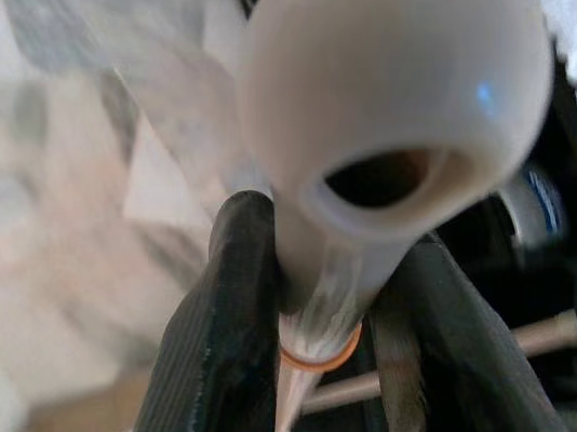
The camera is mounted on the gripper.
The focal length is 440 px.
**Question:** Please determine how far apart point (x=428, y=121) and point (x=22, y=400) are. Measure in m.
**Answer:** 0.80m

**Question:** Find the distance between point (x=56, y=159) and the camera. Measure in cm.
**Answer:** 82cm

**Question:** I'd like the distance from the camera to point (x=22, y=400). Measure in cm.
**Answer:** 67cm

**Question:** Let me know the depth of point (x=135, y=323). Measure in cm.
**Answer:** 83cm

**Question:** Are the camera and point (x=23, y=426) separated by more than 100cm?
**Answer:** No

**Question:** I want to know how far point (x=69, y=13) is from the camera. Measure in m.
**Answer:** 0.92m

